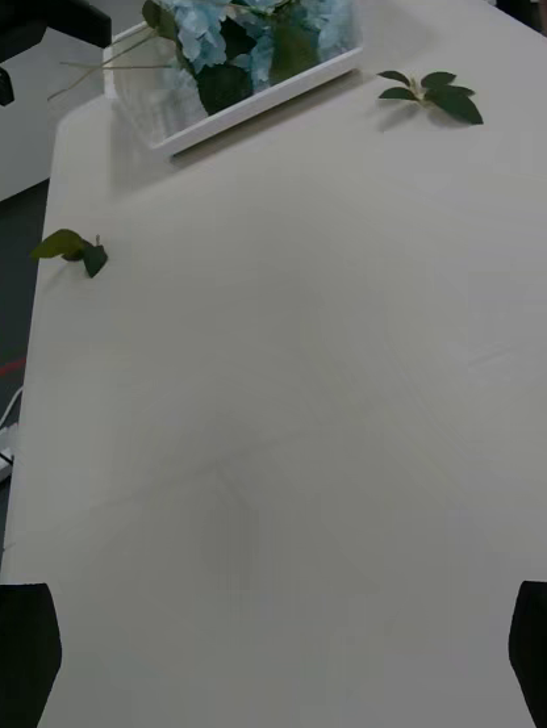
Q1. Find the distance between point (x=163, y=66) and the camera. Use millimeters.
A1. 834 millimeters

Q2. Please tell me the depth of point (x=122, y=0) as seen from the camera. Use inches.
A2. 79.1 inches

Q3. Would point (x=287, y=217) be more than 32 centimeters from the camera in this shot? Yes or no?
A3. Yes

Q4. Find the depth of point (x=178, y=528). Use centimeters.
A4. 41.8 centimeters

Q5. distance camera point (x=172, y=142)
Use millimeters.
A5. 713 millimeters

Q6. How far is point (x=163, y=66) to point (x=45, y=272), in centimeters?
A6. 41.3 centimeters

